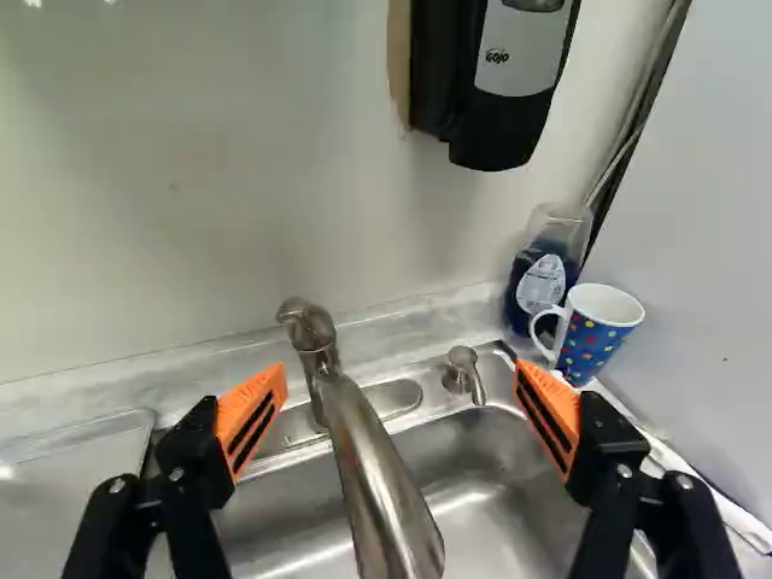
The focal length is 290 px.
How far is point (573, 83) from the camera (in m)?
0.337
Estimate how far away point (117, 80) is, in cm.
22.1
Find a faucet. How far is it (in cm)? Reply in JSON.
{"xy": [395, 533], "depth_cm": 15.8}
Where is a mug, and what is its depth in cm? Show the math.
Location: (598, 316)
Edge pixels: (549, 361), (619, 290)
Size in the image = √((619 - 549)² + (361 - 290)²) = 100 px
Physical size ≈ 13.8 cm
Depth = focal length × physical size / size in the image = 290 × 13.8 / 100 = 40.0 cm
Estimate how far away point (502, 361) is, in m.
0.488
